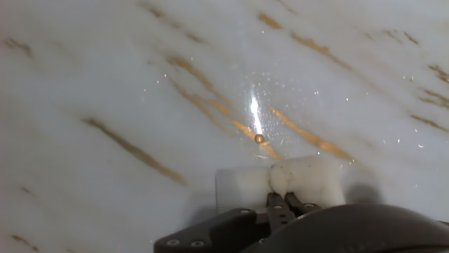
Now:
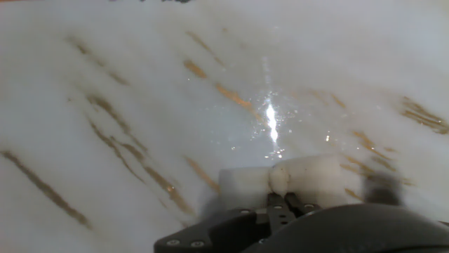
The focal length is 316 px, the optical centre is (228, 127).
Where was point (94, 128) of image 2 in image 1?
[177, 88]
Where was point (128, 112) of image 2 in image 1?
[209, 69]
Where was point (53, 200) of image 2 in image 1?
[145, 162]
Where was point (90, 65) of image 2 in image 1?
[166, 28]
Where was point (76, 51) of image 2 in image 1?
[150, 16]
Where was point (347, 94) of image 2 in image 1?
[419, 32]
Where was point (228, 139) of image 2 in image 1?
[310, 86]
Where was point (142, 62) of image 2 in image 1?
[217, 21]
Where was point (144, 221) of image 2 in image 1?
[237, 172]
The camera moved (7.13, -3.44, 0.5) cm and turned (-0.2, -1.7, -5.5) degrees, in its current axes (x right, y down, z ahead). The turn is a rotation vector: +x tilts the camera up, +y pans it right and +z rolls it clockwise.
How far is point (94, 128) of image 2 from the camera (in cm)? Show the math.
Match in image 1: (177, 88)
Lens distortion: small
Corrected for the turn = (177, 88) rotated by (0.2, 1.7, 5.5) degrees = (191, 83)
Disparity in x = 191 − 94 = 97 px
Pixels from centre = 191 − 228 = -37 px
Depth = (focal length × move right − pixels from centre × move ahead) / disparity = (316 × 7.13 − (-37) × 0.5) / 97 = (2253.08 − (-18.5)) / 97 = 2271.58 / 97 = 23.4 cm
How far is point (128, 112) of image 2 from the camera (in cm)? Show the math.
Match in image 1: (209, 69)
Lens distortion: small
Corrected for the turn = (209, 69) rotated by (0.2, 1.7, 5.5) degrees = (224, 67)
Disparity in x = 224 − 128 = 96 px
Pixels from centre = 224 − 228 = -4 px
Depth = (focal length × move right − pixels from centre × move ahead) / disparity = (316 × 7.13 − (-4) × 0.5) / 96 = (2253.08 − (-2)) / 96 = 2255.08 / 96 = 23.5 cm
